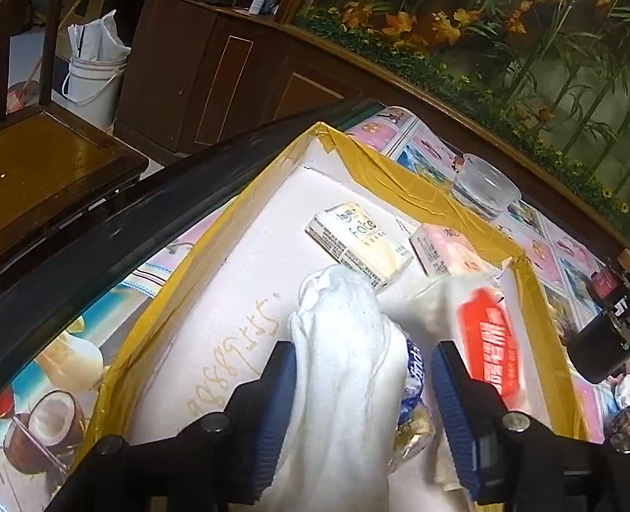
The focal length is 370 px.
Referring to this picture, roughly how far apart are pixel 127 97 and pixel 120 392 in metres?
1.746

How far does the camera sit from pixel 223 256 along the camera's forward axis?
0.200 m

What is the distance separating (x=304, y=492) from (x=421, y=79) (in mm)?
1399

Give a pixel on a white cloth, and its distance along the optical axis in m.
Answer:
(338, 427), 0.105 m

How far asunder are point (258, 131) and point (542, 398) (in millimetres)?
362

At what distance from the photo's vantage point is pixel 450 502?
0.145 m

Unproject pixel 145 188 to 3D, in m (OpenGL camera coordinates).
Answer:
(-0.120, 0.046, -0.239)

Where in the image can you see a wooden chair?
(6, 167)

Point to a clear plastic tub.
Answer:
(483,186)

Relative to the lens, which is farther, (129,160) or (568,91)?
(568,91)

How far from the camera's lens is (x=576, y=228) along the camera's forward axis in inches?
47.62

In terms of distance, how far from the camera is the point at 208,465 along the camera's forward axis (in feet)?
0.212

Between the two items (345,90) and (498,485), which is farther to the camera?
(345,90)

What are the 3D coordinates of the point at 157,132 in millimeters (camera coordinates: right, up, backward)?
(-711, 534, -1480)

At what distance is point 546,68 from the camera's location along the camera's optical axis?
1.051m

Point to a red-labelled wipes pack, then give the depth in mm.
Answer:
(489, 336), 180 mm

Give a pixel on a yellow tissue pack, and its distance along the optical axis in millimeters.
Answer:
[362,240], 244 millimeters

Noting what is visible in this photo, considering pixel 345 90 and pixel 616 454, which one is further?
pixel 345 90

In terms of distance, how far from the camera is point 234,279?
0.198m

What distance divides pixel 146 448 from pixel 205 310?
0.347ft

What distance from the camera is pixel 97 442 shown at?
0.226 feet

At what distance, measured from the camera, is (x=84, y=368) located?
131 millimetres
